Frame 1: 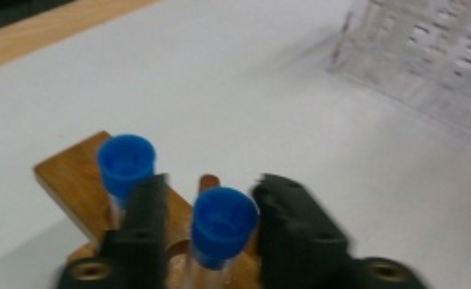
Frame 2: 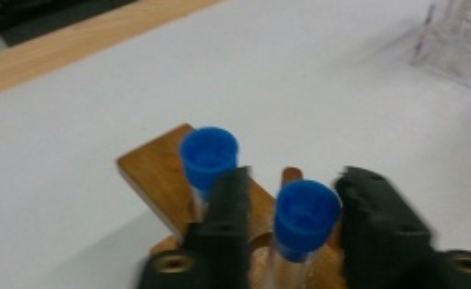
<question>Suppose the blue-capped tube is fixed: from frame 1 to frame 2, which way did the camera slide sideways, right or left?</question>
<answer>left</answer>
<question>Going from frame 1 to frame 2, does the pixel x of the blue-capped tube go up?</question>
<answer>yes</answer>
